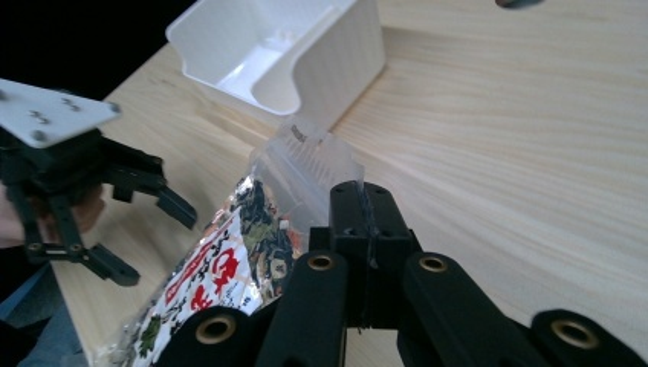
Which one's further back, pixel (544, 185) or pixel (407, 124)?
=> pixel (407, 124)
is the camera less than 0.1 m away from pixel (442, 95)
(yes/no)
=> no
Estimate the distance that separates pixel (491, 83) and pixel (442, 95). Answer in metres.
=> 0.04 m
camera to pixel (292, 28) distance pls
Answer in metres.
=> 0.42 m
